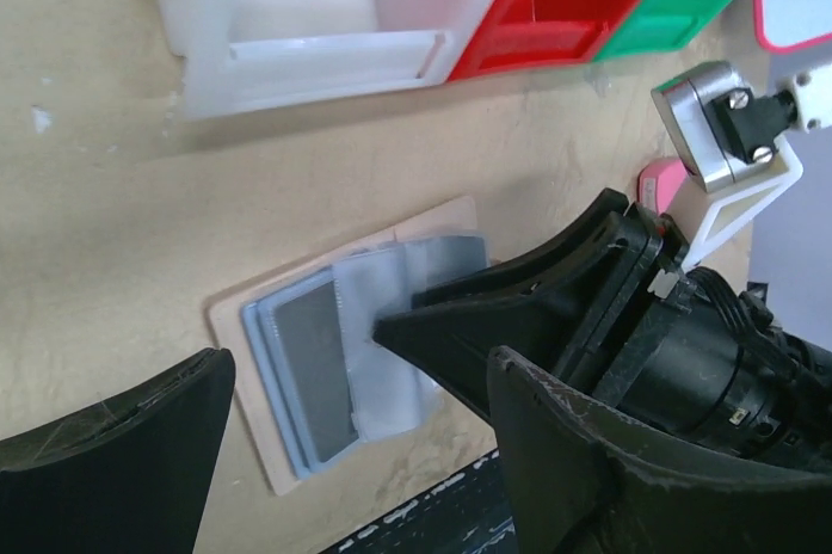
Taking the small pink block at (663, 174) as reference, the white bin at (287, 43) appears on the left side in the photo.
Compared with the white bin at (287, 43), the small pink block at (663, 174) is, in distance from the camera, farther.
